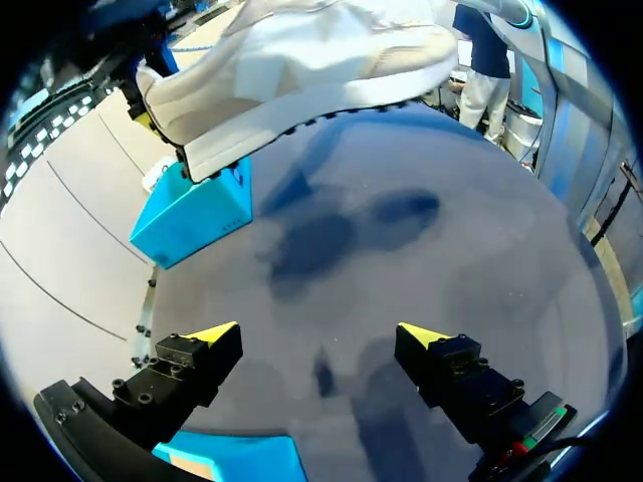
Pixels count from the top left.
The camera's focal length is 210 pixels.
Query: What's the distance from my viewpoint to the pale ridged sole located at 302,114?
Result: around 12.3 cm
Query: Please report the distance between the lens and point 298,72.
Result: around 9.7 cm
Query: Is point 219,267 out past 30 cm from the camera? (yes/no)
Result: yes
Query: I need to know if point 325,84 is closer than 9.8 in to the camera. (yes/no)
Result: yes
